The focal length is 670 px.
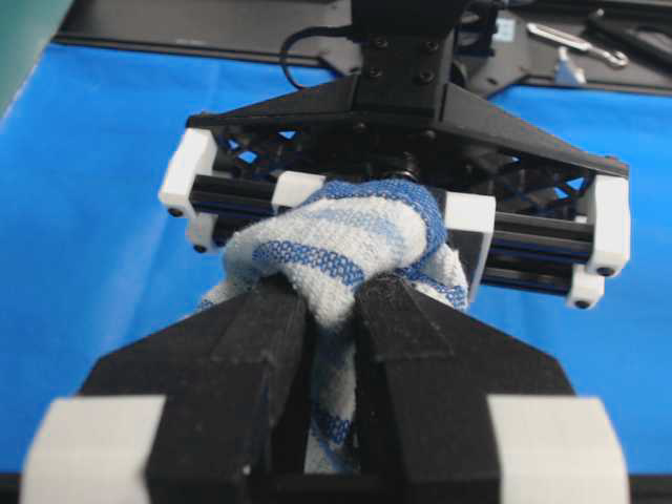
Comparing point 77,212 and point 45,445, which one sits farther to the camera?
point 77,212

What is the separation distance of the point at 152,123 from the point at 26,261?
17.9 cm

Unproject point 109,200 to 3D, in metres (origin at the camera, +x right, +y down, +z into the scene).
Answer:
(-0.174, -0.038, 0.541)

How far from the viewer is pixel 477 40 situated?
632 mm

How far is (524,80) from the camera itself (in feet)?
2.141

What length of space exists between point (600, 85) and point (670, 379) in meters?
0.639

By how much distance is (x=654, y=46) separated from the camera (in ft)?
2.319

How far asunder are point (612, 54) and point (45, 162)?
578 millimetres

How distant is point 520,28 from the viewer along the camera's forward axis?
70.6cm

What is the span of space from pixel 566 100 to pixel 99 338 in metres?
0.616

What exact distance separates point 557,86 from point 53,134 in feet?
1.566

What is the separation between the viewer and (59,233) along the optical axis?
1.690 ft

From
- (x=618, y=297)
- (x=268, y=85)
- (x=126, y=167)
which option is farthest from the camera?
(x=268, y=85)

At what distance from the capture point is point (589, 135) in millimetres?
604

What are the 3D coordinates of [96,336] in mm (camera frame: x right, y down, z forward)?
(-36, 14, 105)

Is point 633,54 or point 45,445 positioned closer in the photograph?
point 45,445

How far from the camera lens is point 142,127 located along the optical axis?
60.3 cm

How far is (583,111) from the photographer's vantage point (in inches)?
24.73

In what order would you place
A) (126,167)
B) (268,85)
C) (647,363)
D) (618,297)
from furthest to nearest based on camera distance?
1. (268,85)
2. (126,167)
3. (618,297)
4. (647,363)

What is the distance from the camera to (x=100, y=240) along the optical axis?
0.510 m

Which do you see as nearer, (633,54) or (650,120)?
(650,120)

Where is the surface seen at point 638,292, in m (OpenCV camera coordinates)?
(0.230, 0.033, 0.487)

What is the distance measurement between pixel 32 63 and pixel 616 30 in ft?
2.032
